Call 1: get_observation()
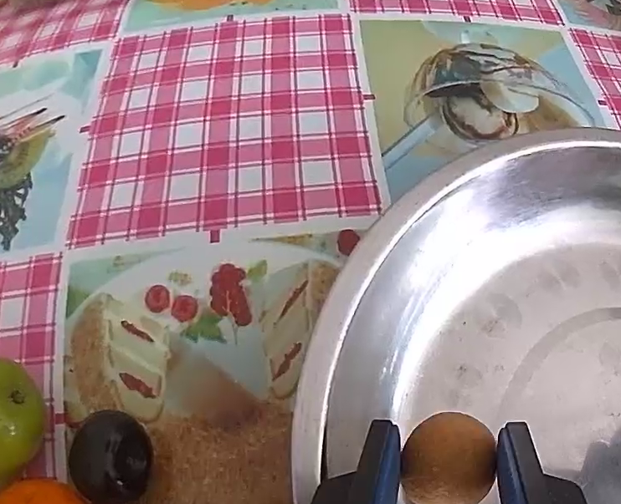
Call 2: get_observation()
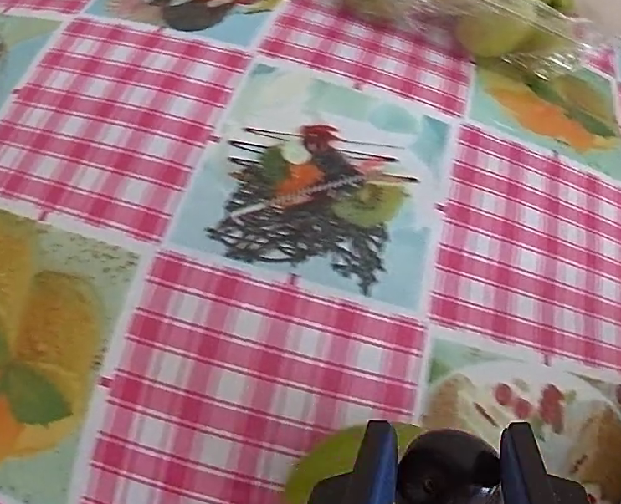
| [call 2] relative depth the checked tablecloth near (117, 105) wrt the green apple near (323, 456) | 8.9 cm |
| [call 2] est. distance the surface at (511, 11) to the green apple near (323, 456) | 25.4 cm |
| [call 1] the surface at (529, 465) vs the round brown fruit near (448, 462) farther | the round brown fruit near (448, 462) |
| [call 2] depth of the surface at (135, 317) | 20.9 cm |
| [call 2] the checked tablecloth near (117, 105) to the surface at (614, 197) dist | 29.5 cm |
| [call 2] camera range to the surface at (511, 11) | 25.9 cm |
